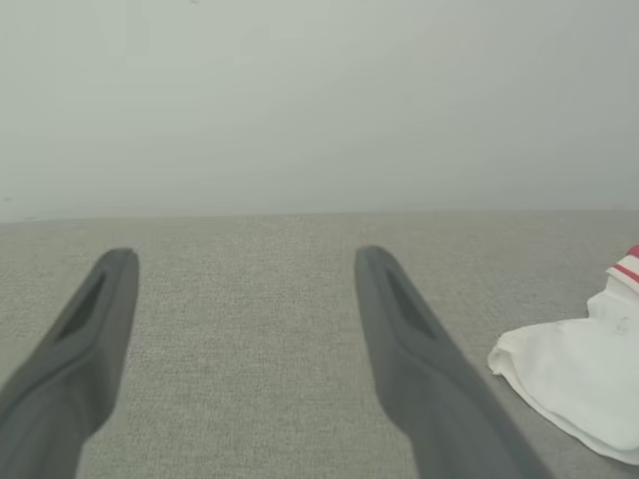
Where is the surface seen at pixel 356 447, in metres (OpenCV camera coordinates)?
(0.017, 0.095, 0.255)

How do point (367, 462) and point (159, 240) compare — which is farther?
point (159, 240)

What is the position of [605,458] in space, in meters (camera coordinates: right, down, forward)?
(0.127, 0.097, 0.254)

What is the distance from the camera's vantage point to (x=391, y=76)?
618 mm

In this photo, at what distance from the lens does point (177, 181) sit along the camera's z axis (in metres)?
0.67

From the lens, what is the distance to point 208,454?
0.820 ft

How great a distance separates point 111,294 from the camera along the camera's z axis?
0.09 meters

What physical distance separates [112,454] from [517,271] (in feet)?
0.92

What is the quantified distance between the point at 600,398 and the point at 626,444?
1.13 inches

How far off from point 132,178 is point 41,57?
6.83 inches

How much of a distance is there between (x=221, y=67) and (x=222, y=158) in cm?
10.9

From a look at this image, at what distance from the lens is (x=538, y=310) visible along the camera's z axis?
346 millimetres

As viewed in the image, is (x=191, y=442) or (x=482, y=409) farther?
(x=191, y=442)

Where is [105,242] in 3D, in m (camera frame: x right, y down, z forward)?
(-0.175, 0.002, 0.435)

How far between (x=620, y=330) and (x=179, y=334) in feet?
0.80

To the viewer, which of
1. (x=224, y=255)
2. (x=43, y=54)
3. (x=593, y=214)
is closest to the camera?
(x=224, y=255)

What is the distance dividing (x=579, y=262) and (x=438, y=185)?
0.973 ft

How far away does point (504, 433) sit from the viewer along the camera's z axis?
0.227 feet

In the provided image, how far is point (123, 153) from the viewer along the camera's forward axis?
65.3 centimetres

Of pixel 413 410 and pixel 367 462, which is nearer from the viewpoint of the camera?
pixel 413 410

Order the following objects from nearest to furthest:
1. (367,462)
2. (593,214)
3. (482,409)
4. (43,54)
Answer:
(482,409), (367,462), (593,214), (43,54)

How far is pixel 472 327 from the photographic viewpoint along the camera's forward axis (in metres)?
0.33

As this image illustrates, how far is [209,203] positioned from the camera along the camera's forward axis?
2.249 feet
